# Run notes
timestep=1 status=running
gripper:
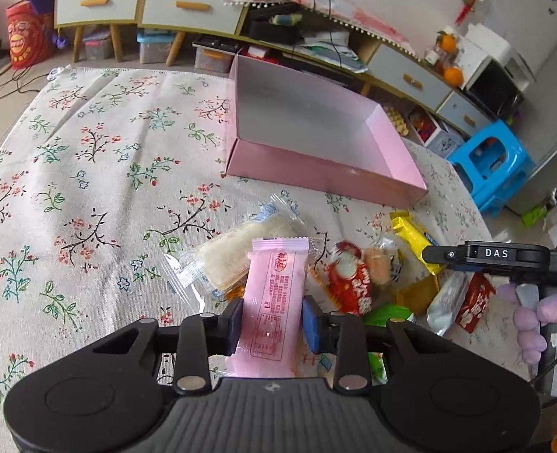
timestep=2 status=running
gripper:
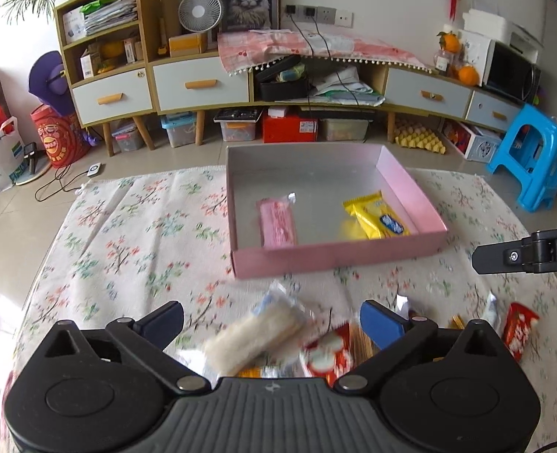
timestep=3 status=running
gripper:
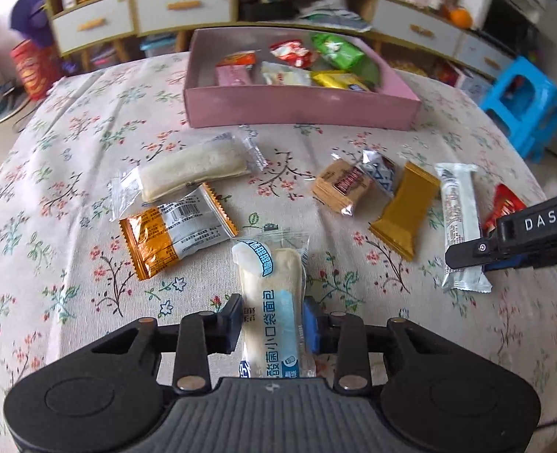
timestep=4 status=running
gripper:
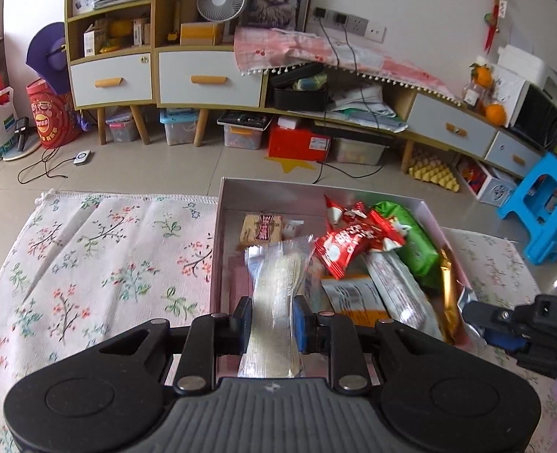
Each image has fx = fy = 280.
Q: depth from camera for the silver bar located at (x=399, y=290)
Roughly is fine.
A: Approximately 0.20 meters
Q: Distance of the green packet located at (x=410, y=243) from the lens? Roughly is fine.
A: Approximately 0.26 meters
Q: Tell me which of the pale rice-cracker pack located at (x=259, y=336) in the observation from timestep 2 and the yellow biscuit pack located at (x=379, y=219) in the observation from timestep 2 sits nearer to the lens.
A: The pale rice-cracker pack
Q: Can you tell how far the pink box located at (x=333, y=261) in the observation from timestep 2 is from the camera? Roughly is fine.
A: Approximately 0.28 meters
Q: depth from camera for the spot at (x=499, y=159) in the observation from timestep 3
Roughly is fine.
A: Approximately 0.30 meters
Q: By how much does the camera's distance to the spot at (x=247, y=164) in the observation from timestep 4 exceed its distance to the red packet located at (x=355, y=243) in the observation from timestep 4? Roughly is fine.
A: Approximately 0.75 meters
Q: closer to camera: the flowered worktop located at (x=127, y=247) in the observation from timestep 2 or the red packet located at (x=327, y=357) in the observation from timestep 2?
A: The red packet
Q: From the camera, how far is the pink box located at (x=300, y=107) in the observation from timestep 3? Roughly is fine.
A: Approximately 0.25 meters
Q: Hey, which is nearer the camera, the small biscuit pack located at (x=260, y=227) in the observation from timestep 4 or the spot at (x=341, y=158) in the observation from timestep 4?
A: The small biscuit pack located at (x=260, y=227) in the observation from timestep 4
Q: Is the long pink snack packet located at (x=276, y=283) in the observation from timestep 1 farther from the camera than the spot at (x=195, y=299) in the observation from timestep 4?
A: No
